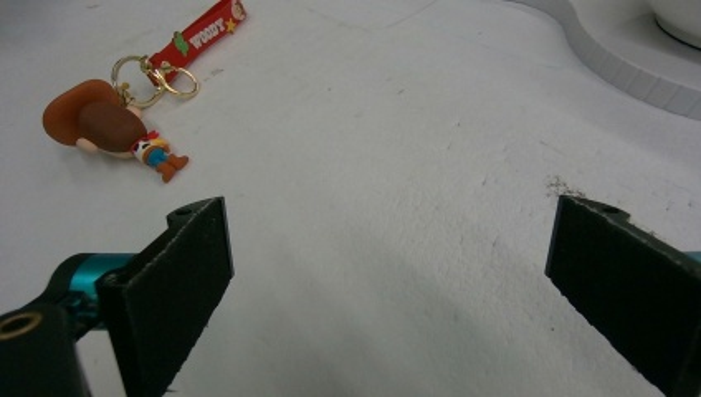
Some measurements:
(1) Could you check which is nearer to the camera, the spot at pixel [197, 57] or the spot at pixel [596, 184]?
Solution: The spot at pixel [596, 184], by the look of it.
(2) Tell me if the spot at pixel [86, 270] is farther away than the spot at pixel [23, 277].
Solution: no
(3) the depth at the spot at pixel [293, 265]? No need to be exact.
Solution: The depth is 15 cm.
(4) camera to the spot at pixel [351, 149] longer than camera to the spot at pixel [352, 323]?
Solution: yes
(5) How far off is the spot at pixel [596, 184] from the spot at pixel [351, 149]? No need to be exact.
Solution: Roughly 12 cm in a straight line.
